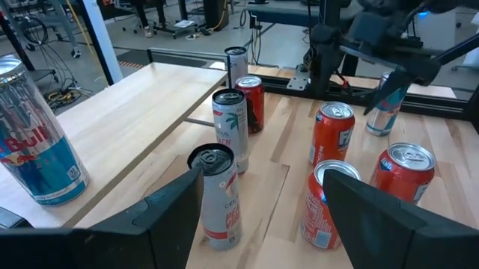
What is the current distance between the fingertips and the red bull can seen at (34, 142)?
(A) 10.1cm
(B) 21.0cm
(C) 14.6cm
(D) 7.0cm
B
